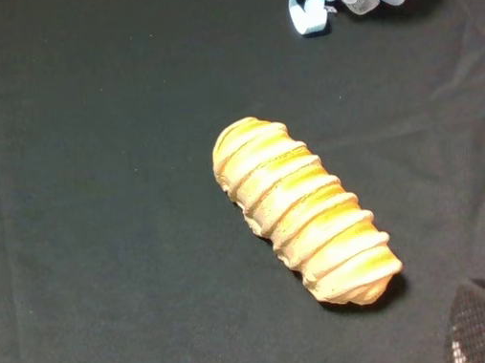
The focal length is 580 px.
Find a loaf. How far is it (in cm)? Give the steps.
Position in the image: (307, 209)
Edge pixels: (225, 128), (380, 295)
Size in the image = sqrt((380 - 225)**2 + (295 - 128)**2) = 228 px
Real size ~ 14.6 cm
Distance = focal length * real size / size in the image = 580 * 14.6 / 228 = 37.1 cm
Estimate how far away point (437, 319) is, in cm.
10.2
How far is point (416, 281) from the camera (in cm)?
37.6
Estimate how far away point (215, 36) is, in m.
0.488
